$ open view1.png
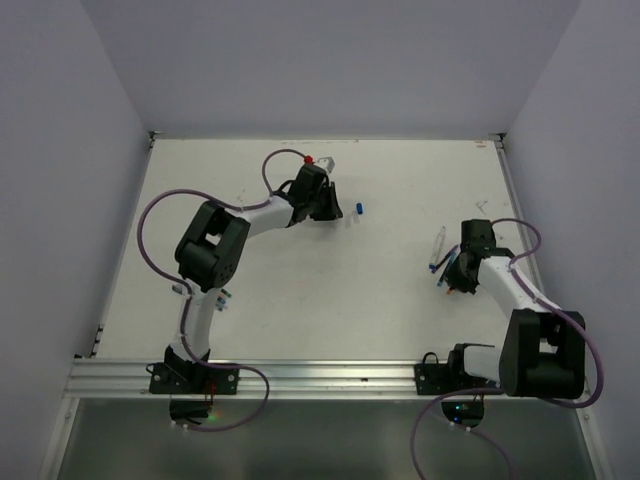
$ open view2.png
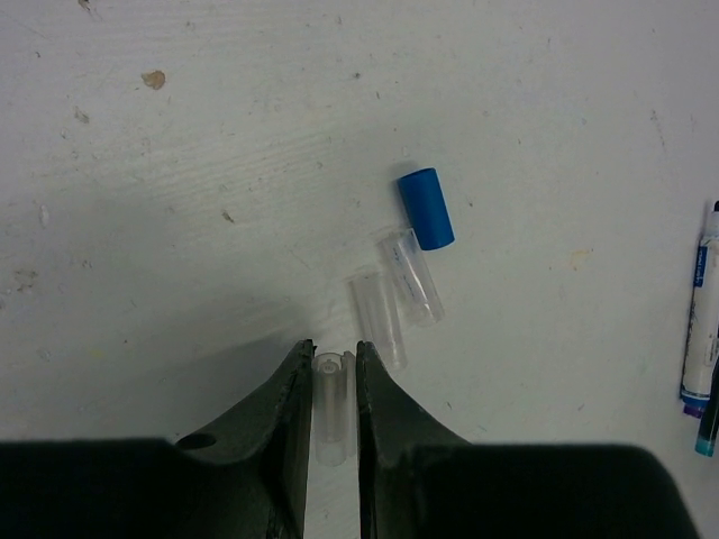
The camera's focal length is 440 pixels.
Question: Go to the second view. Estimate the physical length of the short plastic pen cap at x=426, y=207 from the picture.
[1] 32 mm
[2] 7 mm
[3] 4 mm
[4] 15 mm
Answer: [1] 32 mm

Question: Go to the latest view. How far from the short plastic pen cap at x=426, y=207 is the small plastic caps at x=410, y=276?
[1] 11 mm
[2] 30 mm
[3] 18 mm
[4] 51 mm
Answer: [2] 30 mm

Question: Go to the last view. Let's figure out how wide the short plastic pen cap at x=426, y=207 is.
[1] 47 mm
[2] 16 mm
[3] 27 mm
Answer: [2] 16 mm

